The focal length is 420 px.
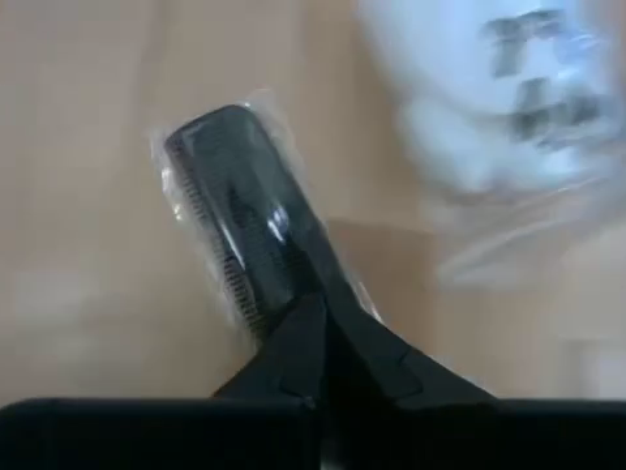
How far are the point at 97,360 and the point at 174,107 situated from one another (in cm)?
6.9

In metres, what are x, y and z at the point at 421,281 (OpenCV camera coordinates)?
(0.031, 0.013, 0.121)

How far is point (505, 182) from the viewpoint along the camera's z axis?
117 millimetres

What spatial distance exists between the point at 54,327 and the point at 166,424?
0.082 meters

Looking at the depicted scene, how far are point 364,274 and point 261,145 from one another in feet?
0.149

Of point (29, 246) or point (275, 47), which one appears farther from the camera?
point (275, 47)

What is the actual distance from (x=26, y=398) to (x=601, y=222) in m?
0.171

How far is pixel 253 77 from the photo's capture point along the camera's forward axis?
0.122m

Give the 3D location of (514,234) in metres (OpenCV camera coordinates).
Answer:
(0.061, 0.000, 0.131)

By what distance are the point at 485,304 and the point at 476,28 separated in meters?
0.077

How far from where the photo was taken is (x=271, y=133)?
0.119 m

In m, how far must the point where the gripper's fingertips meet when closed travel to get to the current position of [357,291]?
0.011

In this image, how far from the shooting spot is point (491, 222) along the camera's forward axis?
0.130 meters

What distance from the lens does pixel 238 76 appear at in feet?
0.396

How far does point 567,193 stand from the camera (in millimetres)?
139

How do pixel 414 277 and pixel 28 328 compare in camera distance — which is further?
pixel 414 277

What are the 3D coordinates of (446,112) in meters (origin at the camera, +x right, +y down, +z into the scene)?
(0.036, -0.033, 0.116)

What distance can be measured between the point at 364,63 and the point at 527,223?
0.231 feet

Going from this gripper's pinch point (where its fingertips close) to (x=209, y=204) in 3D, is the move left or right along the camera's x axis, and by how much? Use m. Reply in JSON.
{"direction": "left", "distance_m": 0.031}

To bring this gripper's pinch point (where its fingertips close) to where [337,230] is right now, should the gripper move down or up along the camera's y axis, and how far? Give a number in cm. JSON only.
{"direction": "up", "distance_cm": 2.1}

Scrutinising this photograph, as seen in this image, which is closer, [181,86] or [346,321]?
[346,321]

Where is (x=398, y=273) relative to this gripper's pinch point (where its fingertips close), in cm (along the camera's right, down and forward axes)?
(2.0, -0.9, 1.0)

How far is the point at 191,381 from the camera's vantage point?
10.2 cm

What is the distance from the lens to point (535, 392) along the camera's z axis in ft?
0.403

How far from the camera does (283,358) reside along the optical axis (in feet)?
0.226
